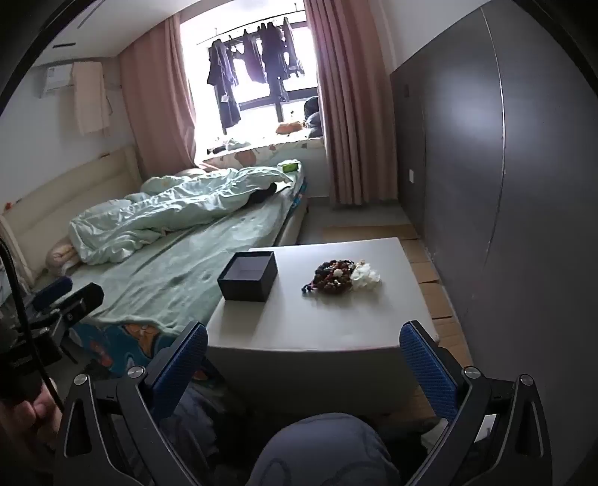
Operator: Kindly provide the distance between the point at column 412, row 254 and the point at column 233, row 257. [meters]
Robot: It comes to 1.083 m.
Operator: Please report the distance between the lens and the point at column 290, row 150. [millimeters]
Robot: It's 1858 mm away.
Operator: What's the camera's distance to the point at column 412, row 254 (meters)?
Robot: Estimated at 1.257 m.
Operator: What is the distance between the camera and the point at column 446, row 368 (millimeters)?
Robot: Approximately 64 mm.
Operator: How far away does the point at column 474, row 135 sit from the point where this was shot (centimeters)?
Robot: The point at column 474, row 135 sits about 54.8 cm away.
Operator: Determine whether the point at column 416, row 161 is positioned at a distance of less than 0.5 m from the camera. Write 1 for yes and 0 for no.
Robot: 0
